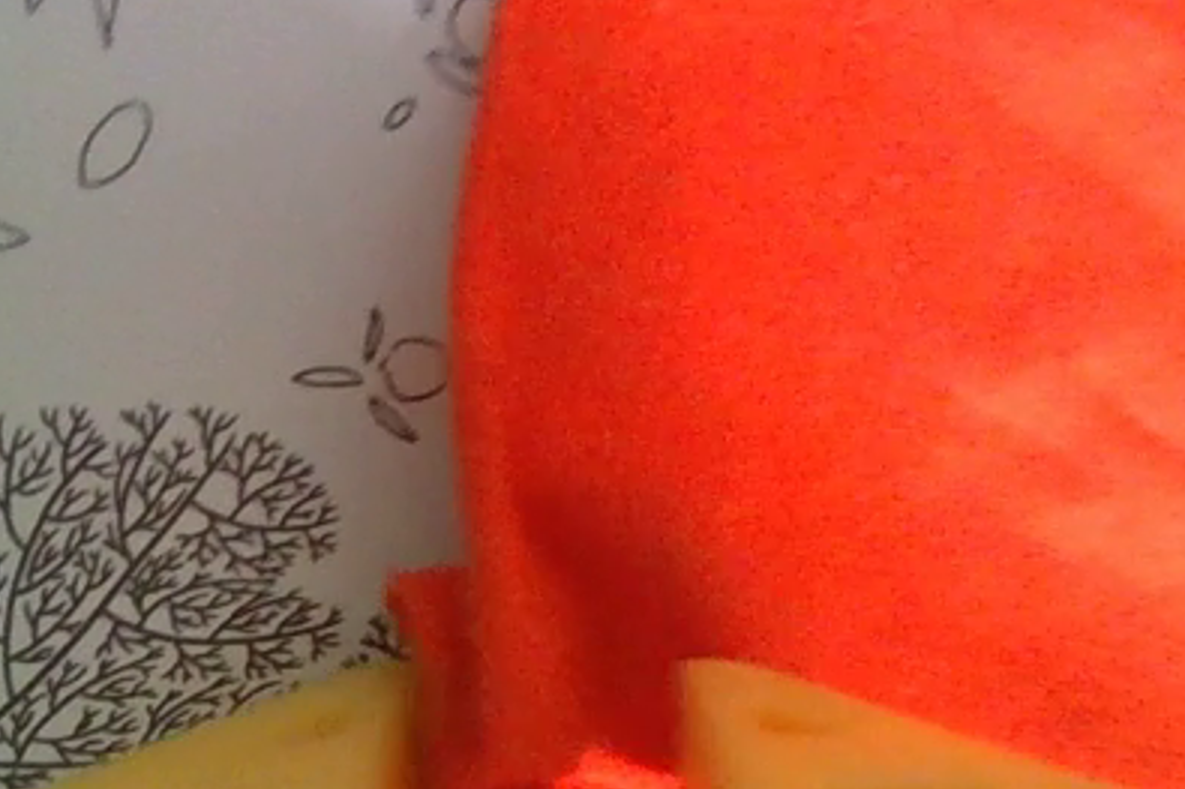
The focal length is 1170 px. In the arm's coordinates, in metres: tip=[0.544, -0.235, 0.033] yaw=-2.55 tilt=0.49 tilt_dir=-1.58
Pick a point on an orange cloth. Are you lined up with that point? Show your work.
Orange cloth: at (970, 286)
Spot straight below the gripper: (540, 698)
Offset right in the picture ≈ 0.043 m
Offset up in the picture ≈ 0.033 m
Picture right, in the arm's axes = (cos(yaw), sin(yaw)) = (cos(-2.55), sin(-2.55)) = (-0.830, -0.558)
Picture up, in the arm's axes = (-sin(yaw), cos(yaw)) = (0.558, -0.830)
Move = offset right × picture right + offset up × picture up = 0.043 × (-0.830, -0.558) + 0.033 × (0.558, -0.830) = (-0.017, -0.051) m
New position = tip + move = (0.544, -0.235) + (-0.017, -0.051) = (0.527, -0.286) m
Length of the move = √((-0.017)² + (-0.051)²) = 0.054 m
Lined up (within 0.02 m)? 0.054 ≥ 0.02, so no
